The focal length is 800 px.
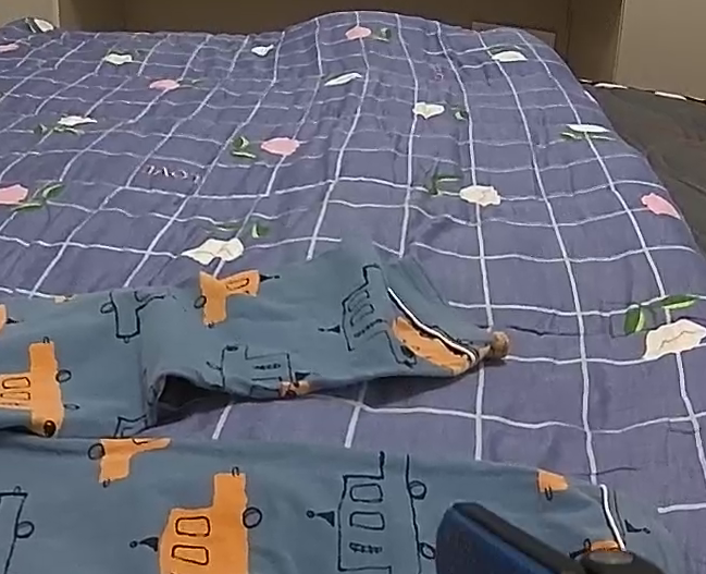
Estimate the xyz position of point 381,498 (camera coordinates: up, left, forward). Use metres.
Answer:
(-0.100, -0.016, 0.379)

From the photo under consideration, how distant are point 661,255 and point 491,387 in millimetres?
231

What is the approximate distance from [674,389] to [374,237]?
0.878 feet

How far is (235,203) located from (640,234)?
35.7 cm

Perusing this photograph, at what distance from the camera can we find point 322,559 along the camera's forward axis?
34.7 centimetres

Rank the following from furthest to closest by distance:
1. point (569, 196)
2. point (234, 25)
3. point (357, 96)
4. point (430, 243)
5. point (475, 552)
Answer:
point (234, 25)
point (357, 96)
point (569, 196)
point (430, 243)
point (475, 552)

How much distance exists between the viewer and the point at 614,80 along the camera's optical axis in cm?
187.0

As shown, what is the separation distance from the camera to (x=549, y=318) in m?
0.56

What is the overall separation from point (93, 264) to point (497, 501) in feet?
1.21

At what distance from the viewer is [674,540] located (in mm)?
376

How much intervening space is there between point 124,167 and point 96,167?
0.094 feet

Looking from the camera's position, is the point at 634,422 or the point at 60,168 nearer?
the point at 634,422

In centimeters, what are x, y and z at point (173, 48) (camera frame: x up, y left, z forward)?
(39.7, 28.6, 127.3)

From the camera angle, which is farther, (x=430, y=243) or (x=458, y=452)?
(x=430, y=243)

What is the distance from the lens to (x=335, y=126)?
891 millimetres

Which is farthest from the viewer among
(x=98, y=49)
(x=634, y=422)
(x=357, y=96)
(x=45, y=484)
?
(x=98, y=49)

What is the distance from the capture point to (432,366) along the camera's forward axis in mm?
466

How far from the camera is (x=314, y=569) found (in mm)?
343

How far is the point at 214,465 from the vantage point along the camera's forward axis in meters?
0.39

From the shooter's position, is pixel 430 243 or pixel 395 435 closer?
pixel 395 435

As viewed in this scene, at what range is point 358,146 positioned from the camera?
81.9 centimetres

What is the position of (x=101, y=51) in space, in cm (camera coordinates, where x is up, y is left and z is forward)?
(38.7, 39.6, 122.7)

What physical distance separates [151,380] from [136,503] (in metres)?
0.10
